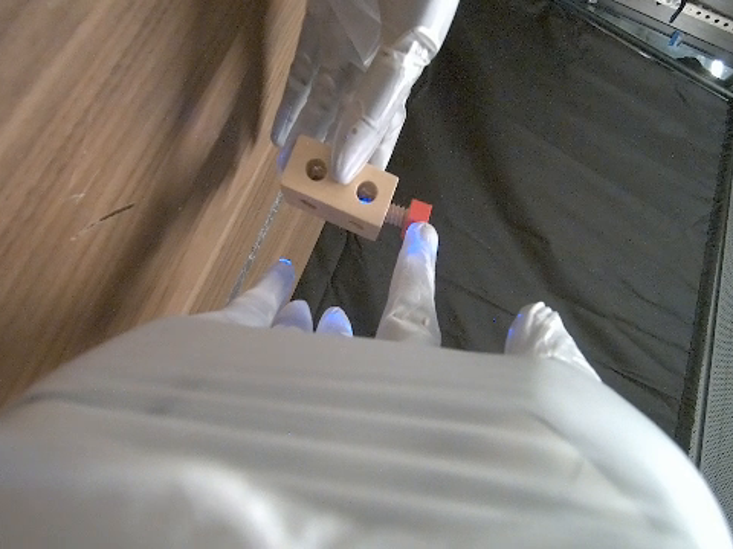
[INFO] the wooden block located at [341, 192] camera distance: 7.6 inches
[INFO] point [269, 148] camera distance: 12.8 inches
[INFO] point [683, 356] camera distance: 27.0 inches
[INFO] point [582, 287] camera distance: 27.5 inches
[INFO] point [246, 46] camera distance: 9.3 inches
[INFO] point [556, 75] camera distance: 32.2 inches
